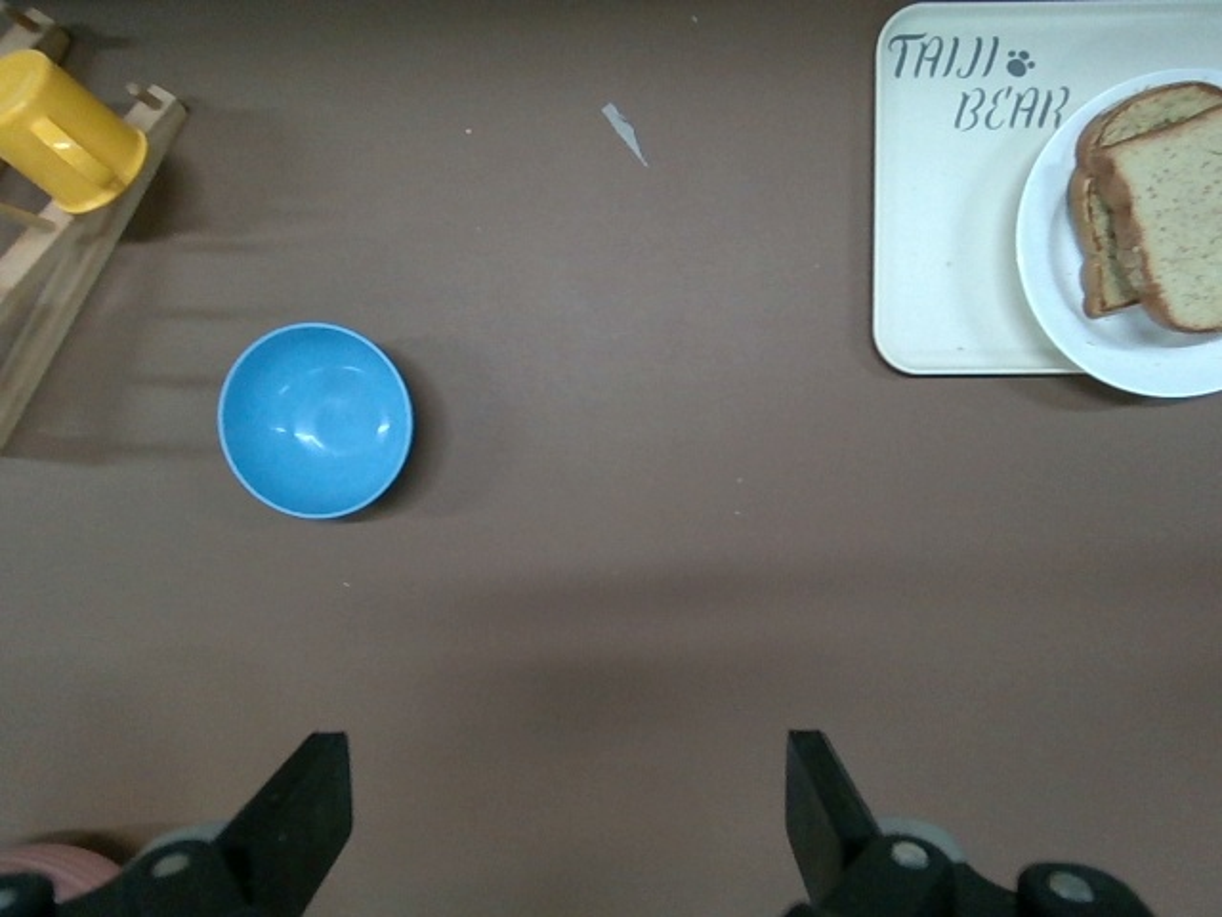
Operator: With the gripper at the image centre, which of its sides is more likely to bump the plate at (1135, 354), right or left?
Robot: right
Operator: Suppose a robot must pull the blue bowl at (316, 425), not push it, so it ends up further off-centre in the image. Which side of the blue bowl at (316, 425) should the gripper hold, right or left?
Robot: left
